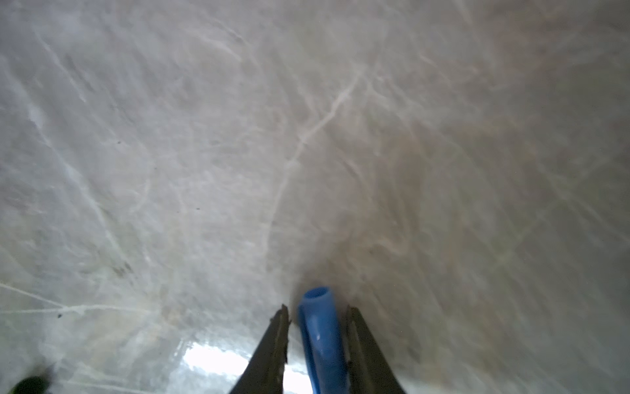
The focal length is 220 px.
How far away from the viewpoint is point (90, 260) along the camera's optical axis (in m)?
0.118

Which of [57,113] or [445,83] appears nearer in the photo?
[445,83]

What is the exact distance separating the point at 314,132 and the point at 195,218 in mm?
71

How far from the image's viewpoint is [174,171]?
0.112 m

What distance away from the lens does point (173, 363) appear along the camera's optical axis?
4.32 inches

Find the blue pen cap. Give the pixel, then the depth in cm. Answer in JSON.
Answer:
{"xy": [320, 334], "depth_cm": 8.6}

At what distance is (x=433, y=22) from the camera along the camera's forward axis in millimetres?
96

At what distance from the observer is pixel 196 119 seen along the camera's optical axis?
0.364 ft

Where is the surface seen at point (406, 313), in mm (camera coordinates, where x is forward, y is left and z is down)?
(95, -39, 47)

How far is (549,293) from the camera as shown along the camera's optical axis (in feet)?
0.287

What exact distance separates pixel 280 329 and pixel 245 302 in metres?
0.033

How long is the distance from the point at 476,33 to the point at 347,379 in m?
0.145

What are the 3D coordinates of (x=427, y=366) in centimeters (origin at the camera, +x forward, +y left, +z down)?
(9.3, -4.7, 6.7)

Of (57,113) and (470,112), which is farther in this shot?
(57,113)

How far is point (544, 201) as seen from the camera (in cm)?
8.8

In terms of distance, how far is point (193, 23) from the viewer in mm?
112

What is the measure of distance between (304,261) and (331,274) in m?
0.013
